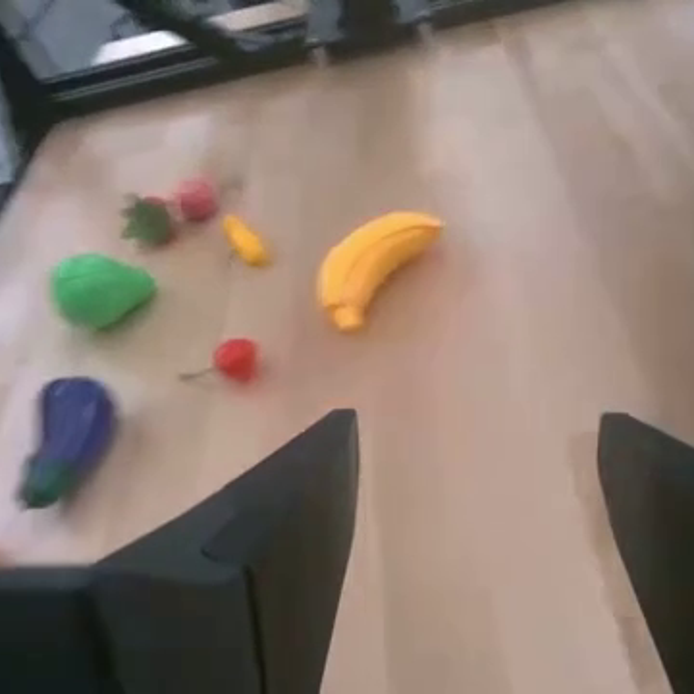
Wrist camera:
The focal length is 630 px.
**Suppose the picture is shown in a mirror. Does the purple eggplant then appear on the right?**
Yes

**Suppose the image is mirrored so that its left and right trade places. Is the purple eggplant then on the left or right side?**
Right

